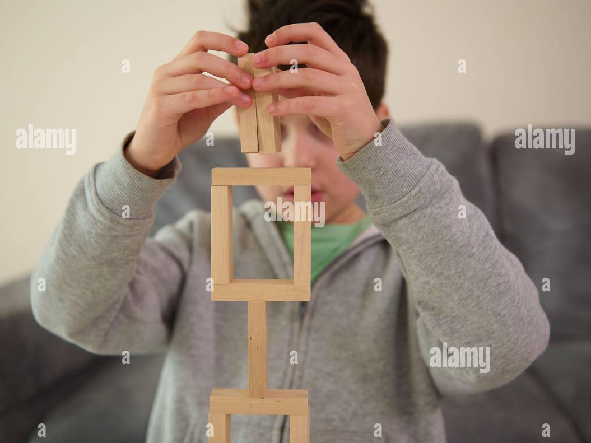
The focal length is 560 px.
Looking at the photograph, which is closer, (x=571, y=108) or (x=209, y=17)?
(x=209, y=17)

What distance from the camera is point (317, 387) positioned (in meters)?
0.75

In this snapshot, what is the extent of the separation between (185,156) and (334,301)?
0.80 metres

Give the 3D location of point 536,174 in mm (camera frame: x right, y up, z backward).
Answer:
(625, 122, -1449)

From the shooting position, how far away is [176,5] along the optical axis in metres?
1.24

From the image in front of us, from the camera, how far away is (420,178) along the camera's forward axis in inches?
19.4

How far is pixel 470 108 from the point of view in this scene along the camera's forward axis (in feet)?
5.31

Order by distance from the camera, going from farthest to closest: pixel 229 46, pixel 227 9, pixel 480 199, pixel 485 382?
pixel 480 199
pixel 227 9
pixel 485 382
pixel 229 46

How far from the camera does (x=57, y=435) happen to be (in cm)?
100

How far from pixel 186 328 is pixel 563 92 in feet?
4.43

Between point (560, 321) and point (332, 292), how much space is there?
2.91 ft

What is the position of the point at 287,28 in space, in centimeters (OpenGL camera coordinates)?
(-1, 16, -47)

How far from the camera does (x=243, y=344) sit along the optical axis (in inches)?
30.8

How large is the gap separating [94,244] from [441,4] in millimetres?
1238

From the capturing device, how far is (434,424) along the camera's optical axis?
74cm

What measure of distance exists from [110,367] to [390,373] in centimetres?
77

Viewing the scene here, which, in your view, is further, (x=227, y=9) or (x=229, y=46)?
(x=227, y=9)

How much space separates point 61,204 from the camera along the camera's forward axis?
1478mm

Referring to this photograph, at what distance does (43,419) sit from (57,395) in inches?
2.8

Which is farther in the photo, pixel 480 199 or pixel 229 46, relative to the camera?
pixel 480 199

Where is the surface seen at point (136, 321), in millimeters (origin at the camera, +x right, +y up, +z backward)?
(-202, -127, -705)

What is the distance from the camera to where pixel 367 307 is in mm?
769

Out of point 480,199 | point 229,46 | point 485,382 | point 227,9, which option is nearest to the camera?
point 229,46
